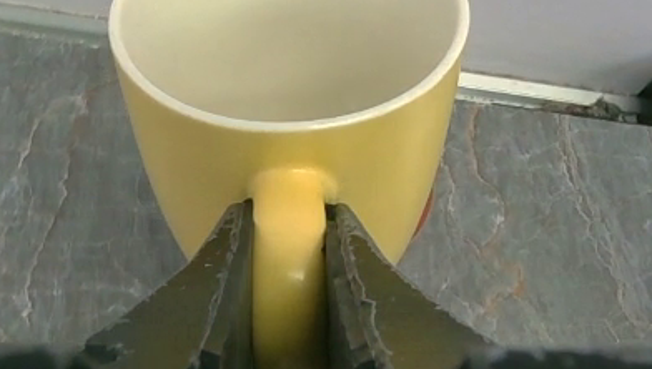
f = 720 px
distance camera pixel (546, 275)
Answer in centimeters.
Looks like 30.8 centimeters.
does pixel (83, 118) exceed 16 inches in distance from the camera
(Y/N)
N
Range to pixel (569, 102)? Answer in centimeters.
38.3 centimeters or so.
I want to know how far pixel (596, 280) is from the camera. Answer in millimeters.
Roughly 309 millimeters.
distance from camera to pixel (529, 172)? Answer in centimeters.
Pixel (529, 172) sits about 32.5 centimeters away.
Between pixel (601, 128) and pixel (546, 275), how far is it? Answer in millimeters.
It comes to 77 millimeters.
